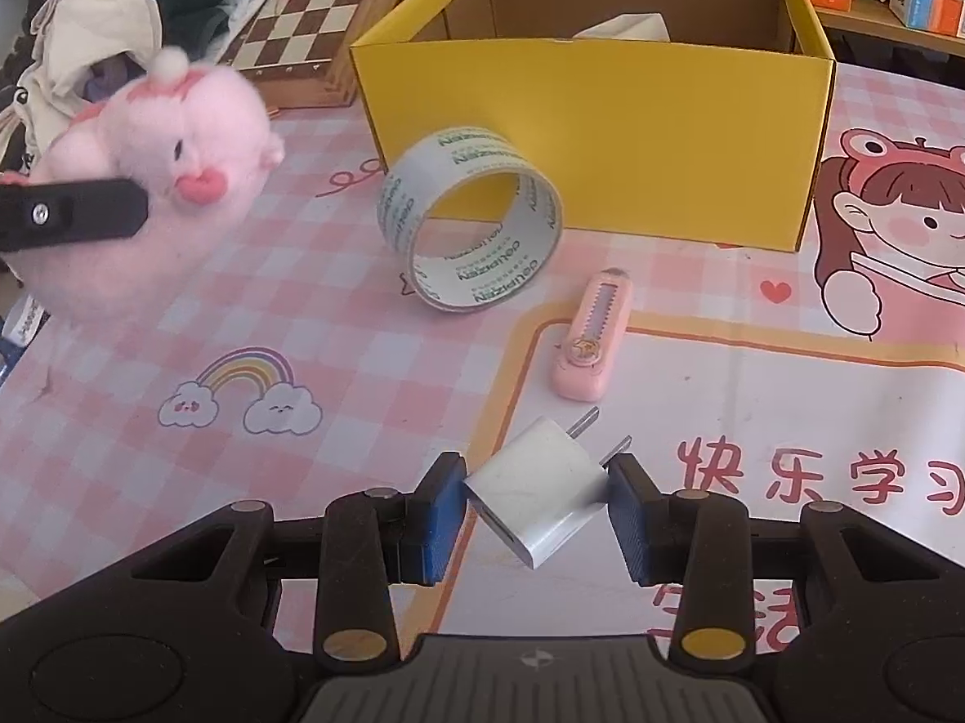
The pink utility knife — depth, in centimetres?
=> 27.8 centimetres
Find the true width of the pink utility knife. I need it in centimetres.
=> 2.5 centimetres
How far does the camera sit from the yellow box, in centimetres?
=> 29.0 centimetres
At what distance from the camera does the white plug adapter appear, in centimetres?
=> 12.7 centimetres
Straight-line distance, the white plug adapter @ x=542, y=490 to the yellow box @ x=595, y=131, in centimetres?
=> 21.1 centimetres
